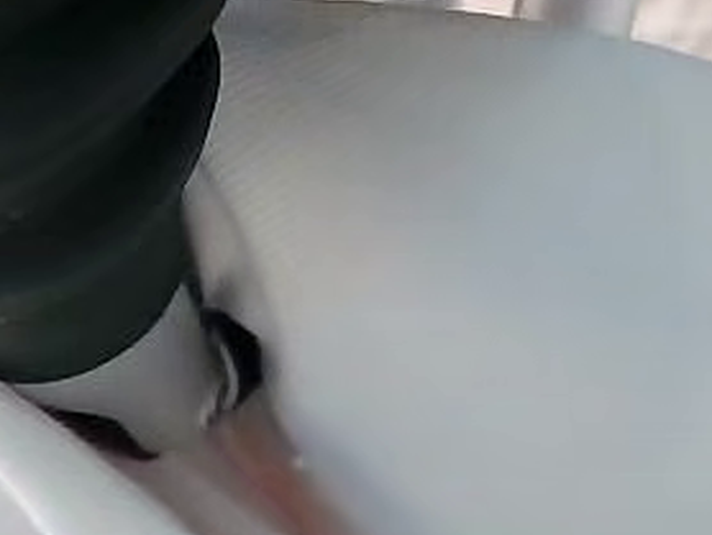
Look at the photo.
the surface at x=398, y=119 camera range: 96 millimeters
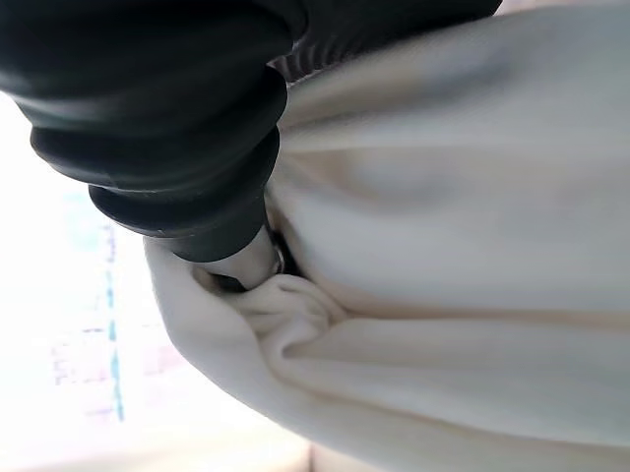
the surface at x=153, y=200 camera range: 62 millimeters
